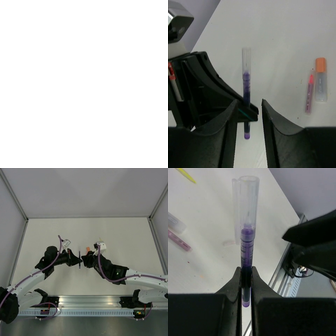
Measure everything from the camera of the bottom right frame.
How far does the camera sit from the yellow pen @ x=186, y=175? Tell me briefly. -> Somewhere near 12.7 inches.
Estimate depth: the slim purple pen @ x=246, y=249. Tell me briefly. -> That's 4.0 inches.
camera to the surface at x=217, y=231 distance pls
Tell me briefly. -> I'd say 13.5 inches.
